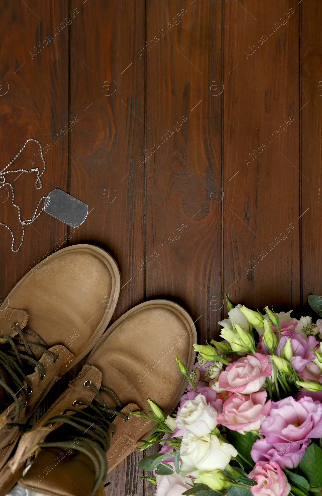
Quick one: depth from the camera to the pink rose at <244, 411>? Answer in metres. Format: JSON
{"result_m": 0.439}
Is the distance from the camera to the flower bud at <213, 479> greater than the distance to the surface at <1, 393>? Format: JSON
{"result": false}
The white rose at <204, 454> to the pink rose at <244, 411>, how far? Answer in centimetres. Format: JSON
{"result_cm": 6.6}
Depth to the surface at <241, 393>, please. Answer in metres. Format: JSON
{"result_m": 0.455}
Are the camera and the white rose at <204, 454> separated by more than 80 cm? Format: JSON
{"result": false}
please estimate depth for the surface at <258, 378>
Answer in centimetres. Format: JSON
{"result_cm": 44.8}
